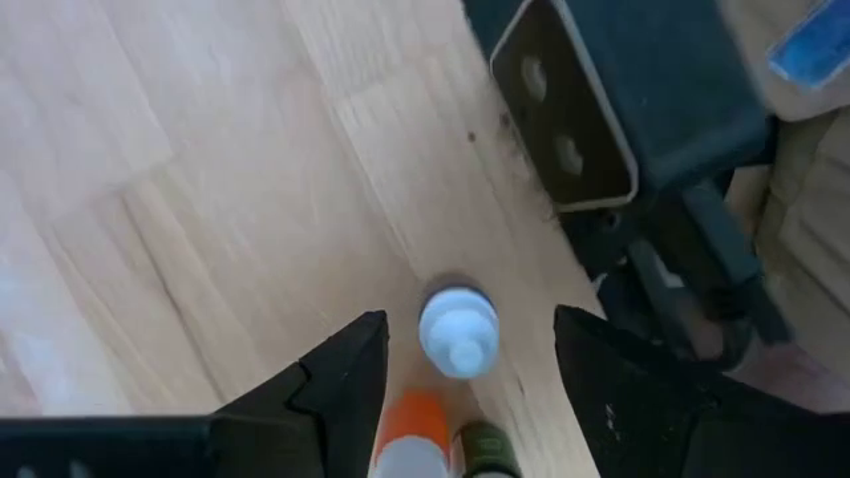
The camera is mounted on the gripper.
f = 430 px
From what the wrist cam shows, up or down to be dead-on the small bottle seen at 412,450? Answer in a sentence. Shift down.
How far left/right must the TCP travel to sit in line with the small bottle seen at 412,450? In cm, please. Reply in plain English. For the small bottle seen at 412,450: 1.4 cm to the left.
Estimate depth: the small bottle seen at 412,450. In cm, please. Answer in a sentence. The small bottle seen at 412,450 sits about 9.8 cm away.
